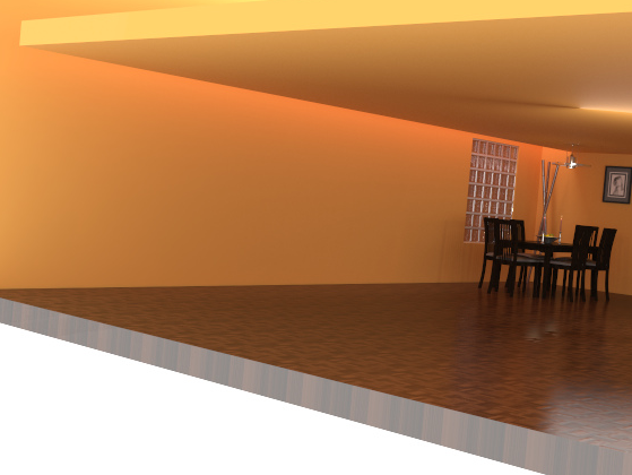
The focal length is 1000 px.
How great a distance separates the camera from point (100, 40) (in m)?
6.19

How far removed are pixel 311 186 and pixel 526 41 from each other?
5084mm

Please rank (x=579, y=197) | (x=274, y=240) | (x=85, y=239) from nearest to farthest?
1. (x=85, y=239)
2. (x=274, y=240)
3. (x=579, y=197)

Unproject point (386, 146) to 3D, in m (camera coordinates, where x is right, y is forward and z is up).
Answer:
(0.74, 10.57, 0.96)

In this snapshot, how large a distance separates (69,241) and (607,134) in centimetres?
516

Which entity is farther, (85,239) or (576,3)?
(85,239)

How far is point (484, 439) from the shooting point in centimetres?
430

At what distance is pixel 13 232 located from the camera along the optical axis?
7365 millimetres

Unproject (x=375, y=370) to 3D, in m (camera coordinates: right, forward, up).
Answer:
(0.31, 5.26, -0.69)

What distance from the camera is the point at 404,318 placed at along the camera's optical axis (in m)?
7.71

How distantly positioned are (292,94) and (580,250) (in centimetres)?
393

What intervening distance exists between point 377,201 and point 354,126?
2.92 ft

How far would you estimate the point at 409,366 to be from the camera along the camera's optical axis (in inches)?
215

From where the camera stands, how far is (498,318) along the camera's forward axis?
8.29m

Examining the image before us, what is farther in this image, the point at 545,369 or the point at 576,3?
the point at 545,369

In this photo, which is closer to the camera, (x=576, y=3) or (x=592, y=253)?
(x=576, y=3)

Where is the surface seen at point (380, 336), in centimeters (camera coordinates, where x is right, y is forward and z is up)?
(42, 658, -65)

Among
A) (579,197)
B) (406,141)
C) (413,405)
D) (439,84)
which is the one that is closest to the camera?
(413,405)

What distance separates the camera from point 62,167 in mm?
7627

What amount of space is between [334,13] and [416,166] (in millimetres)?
6178

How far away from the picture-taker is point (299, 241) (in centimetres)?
969

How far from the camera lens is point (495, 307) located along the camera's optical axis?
30.3 ft

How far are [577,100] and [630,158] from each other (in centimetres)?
560
